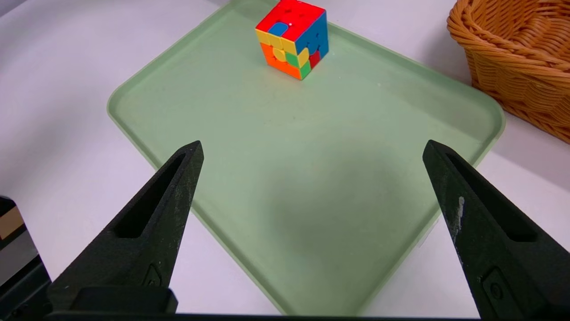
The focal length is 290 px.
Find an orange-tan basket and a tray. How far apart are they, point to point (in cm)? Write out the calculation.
Orange-tan basket: at (512, 58), depth ≈ 19.9 cm
Tray: at (223, 125), depth ≈ 32.5 cm
Gap in the image plane ≈ 23.1 cm
Depth gap = 32.5 - 19.9 = 12.6 cm
Total distance = sqrt(gap in the image plane^2 + depth gap^2) = sqrt(23.1^2 + 12.6^2) = 26.3 cm
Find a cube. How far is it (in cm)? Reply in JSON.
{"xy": [292, 38], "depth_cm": 28.9}
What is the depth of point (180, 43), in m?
0.399
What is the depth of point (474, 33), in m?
0.216
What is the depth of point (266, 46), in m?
0.322
